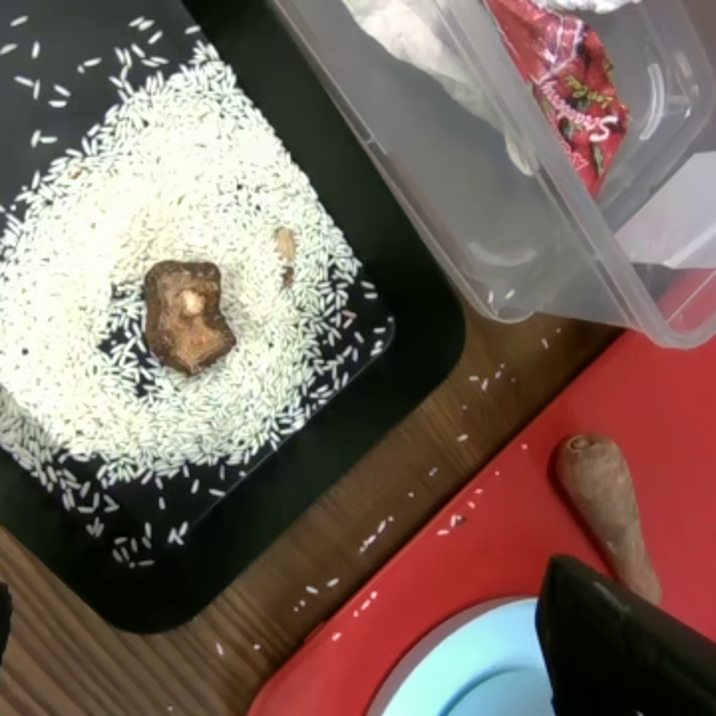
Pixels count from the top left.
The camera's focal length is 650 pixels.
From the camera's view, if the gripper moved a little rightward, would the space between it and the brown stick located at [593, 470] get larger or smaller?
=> smaller
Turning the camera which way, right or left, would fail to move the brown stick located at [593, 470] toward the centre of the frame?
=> left
